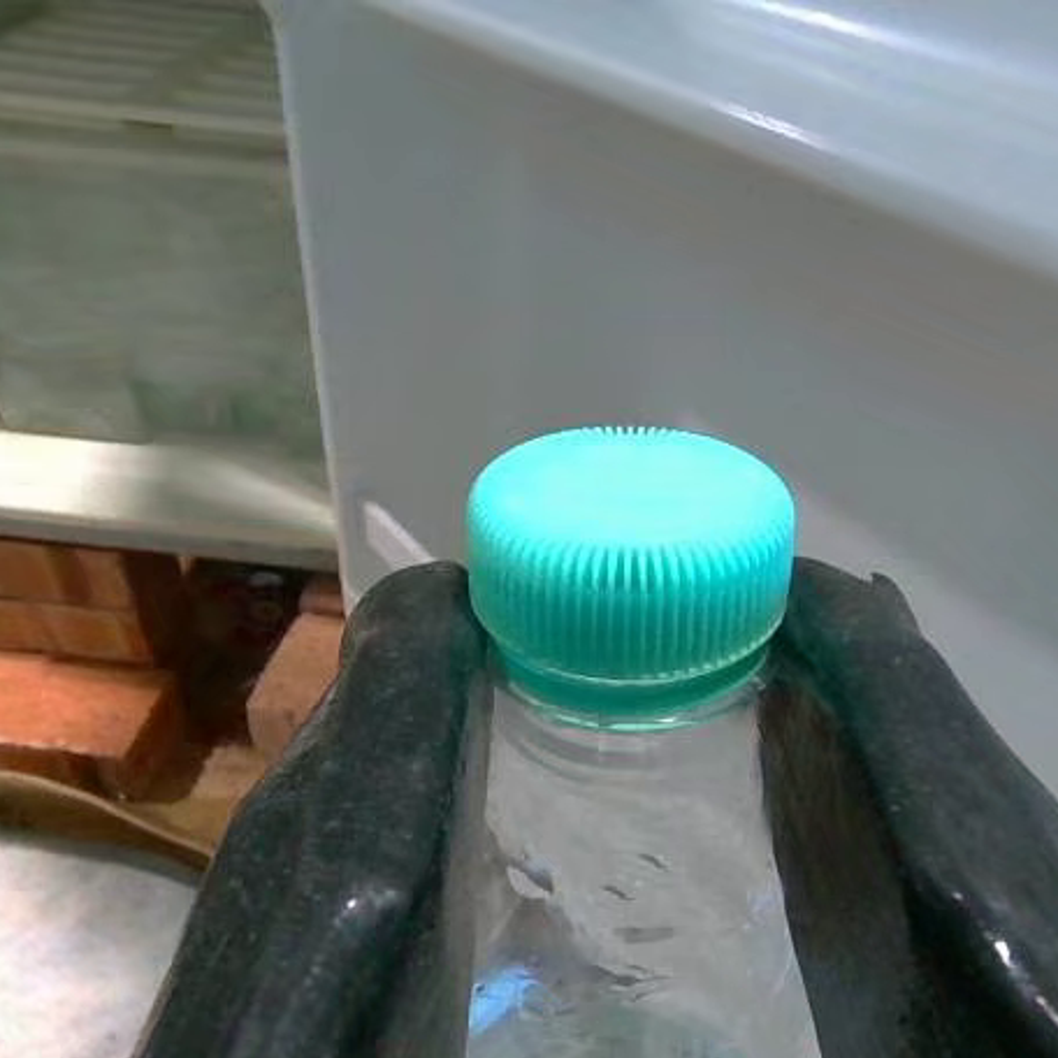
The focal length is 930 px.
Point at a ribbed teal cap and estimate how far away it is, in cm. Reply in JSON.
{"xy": [629, 555], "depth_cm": 7.3}
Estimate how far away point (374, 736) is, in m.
0.065
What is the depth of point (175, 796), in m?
0.769
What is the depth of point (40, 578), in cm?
73.2
